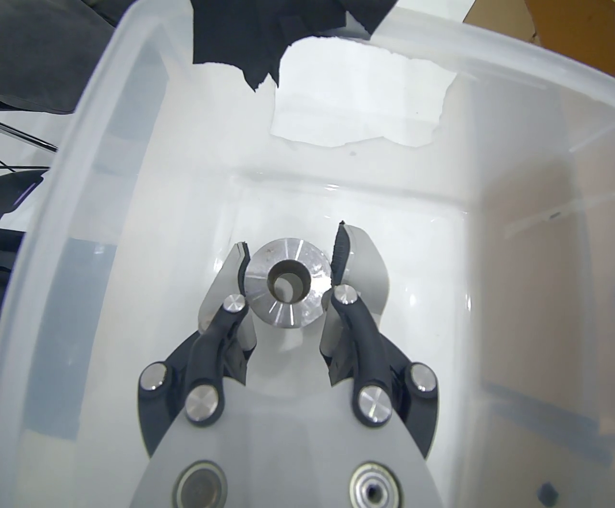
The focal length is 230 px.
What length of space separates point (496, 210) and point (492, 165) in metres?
0.03

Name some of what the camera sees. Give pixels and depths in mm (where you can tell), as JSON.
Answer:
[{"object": "clear plastic bin", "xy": [95, 191]}, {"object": "silver metal bushing", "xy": [269, 297], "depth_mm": 97}]

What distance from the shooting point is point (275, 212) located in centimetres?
15.8

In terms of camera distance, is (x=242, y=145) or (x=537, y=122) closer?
(x=537, y=122)

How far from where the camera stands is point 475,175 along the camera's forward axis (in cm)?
13.1

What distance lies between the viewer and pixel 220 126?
0.12m

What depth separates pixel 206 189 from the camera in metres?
0.15

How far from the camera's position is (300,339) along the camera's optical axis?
14.0 cm

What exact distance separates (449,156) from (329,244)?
85 millimetres

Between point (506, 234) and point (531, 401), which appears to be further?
point (506, 234)

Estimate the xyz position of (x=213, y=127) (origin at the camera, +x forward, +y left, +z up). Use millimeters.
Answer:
(122, 47, 64)

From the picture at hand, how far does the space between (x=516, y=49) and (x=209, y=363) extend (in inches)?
5.58

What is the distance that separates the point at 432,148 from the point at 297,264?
0.304ft

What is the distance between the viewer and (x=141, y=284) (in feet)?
0.31

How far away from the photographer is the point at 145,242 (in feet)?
0.30

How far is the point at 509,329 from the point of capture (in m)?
0.12

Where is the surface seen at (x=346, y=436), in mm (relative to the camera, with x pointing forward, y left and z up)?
(52, -11, -44)
